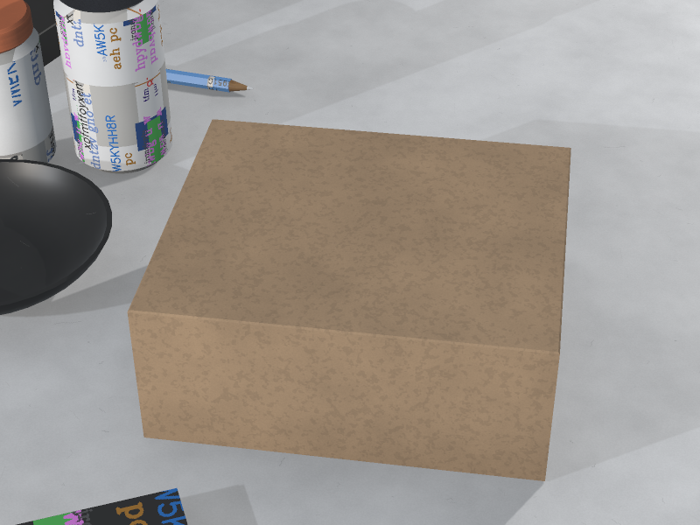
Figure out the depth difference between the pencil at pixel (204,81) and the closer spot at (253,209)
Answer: Around 9.8 inches, I think.
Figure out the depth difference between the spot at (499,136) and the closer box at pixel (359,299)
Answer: Around 10.4 inches, I think.
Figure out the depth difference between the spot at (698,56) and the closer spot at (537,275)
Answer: Around 13.0 inches, I think.
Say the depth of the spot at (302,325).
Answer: About 24.9 inches.
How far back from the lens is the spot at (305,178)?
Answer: I'd estimate 28.6 inches.
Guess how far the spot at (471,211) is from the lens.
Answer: Estimated at 27.6 inches.
